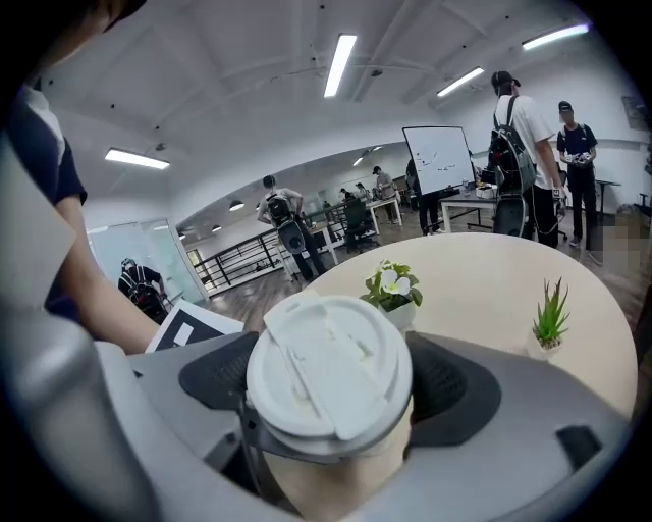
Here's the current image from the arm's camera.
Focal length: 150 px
- Tell me the distance between the spot at pixel x=336, y=306 and the spot at pixel x=384, y=120.
A) 195 centimetres B) 414 centimetres
- B) 414 centimetres
- Taking depth into account, what's the distance between the lid seen at x=329, y=372 and the spot at pixel x=212, y=220?
A) 480 centimetres B) 301 centimetres C) 765 centimetres
- A) 480 centimetres
- Estimate the distance that separates the spot at pixel x=427, y=167 and the spot at pixel x=352, y=147.
A) 188 centimetres B) 23 centimetres C) 46 centimetres D) 93 centimetres
- A) 188 centimetres
- How far does the camera sit from the lid seen at x=329, y=372?
A) 10 centimetres B) 4 centimetres C) 7 centimetres D) 15 centimetres
- C) 7 centimetres
- Estimate depth: the spot at pixel x=358, y=168.
A) 710 centimetres B) 362 centimetres C) 1392 centimetres
- B) 362 centimetres
- Depth ordering question: the spot at pixel x=366, y=226 in front of the spot at pixel x=427, y=167 relative to the camera?
A) No B) Yes
- A) No
- Which one's further back, the spot at pixel x=384, y=120 or the spot at pixel x=212, y=220?
A) the spot at pixel x=384, y=120 B) the spot at pixel x=212, y=220
- B) the spot at pixel x=212, y=220
- the depth at the spot at pixel x=336, y=306?
A) 54 centimetres B) 17 centimetres C) 30 centimetres D) 9 centimetres
- D) 9 centimetres
